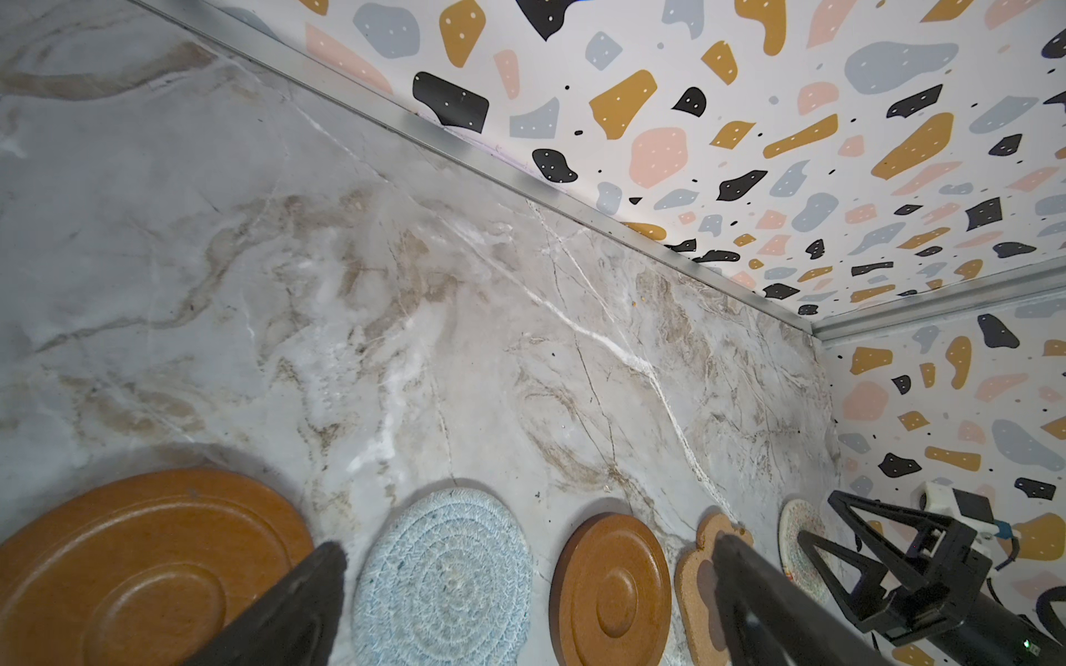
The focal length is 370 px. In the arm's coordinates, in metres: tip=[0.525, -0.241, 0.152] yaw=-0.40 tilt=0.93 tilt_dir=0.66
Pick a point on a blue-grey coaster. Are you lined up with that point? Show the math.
Blue-grey coaster: pixel (446, 579)
Where the gripper would land if it went straight down: (384, 521)
Gap right in the picture ≈ 0.034 m
Gap up in the picture ≈ -0.030 m
Picture right, in the arm's axes = (cos(yaw), sin(yaw)) = (cos(-0.40), sin(-0.40)) = (0.921, -0.389)
Picture up, in the arm's axes = (-sin(yaw), cos(yaw)) = (0.389, 0.921)
Move = gap right · picture right + gap up · picture up = 0.034 · (0.921, -0.389) + (-0.030) · (0.389, 0.921) = (0.020, -0.041) m
Goal = tip + move = (0.525, -0.241) + (0.020, -0.041) = (0.545, -0.282) m
Length of the move = √(0.020² + (-0.041)²) = 0.046 m
Lined up (within 0.02 m)? 0.046 ≥ 0.02, so no
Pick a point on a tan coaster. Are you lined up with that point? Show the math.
Tan coaster: pixel (697, 581)
Where the gripper would land if it went straight down: (384, 521)
Gap right in the picture ≈ 0.260 m
Gap up in the picture ≈ -0.057 m
Picture right, in the arm's axes = (cos(yaw), sin(yaw)) = (cos(-0.40), sin(-0.40)) = (0.921, -0.389)
Picture up, in the arm's axes = (-sin(yaw), cos(yaw)) = (0.389, 0.921)
Move = gap right · picture right + gap up · picture up = 0.260 · (0.921, -0.389) + (-0.057) · (0.389, 0.921) = (0.217, -0.154) m
Goal = tip + move = (0.525, -0.241) + (0.217, -0.154) = (0.742, -0.395) m
Length of the move = √(0.217² + (-0.154)²) = 0.266 m
Lined up (within 0.02 m)? 0.266 ≥ 0.02, so no
